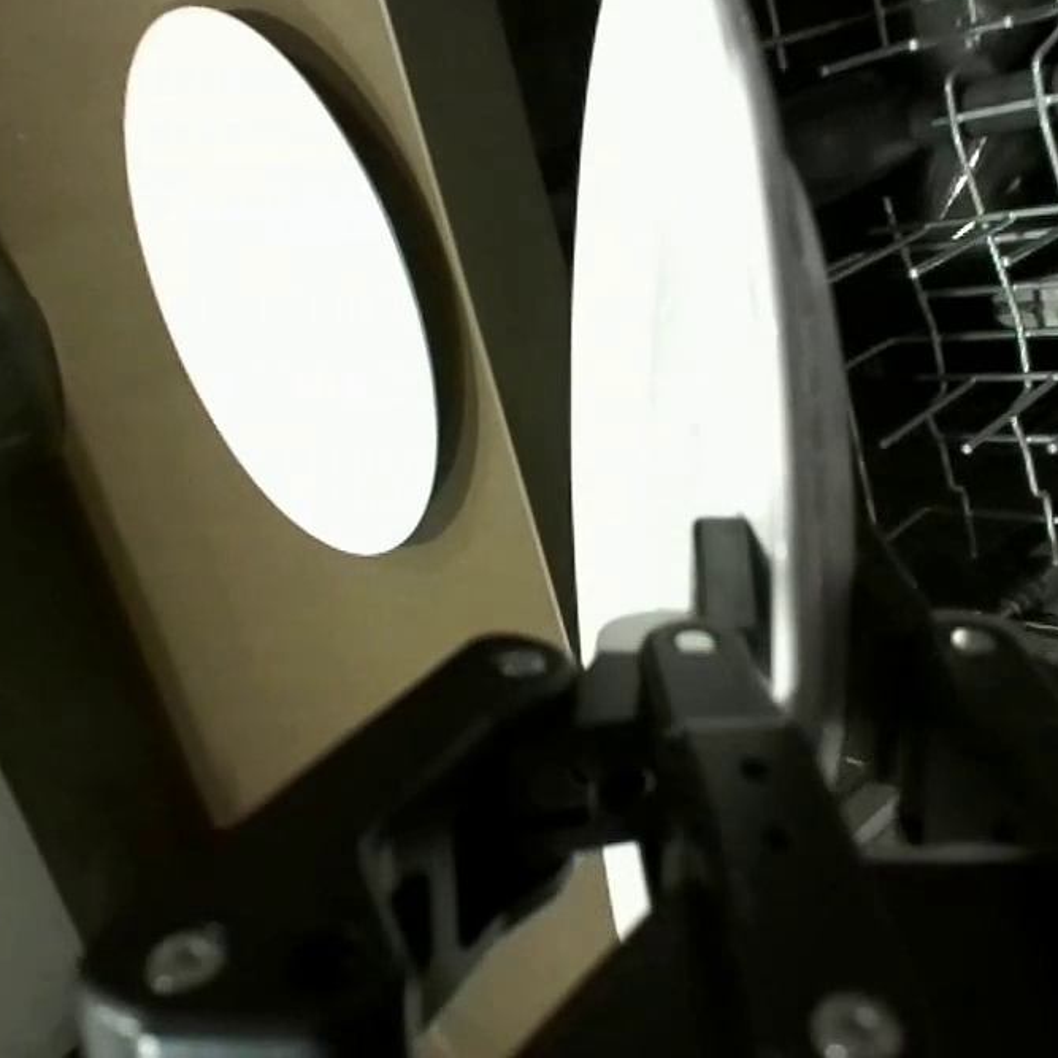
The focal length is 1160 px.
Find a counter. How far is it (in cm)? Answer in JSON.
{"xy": [316, 662], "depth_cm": 58.5}
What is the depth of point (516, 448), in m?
0.373
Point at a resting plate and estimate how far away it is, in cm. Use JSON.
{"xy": [284, 281], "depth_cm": 41.1}
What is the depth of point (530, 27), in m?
0.464
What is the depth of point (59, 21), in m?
0.518
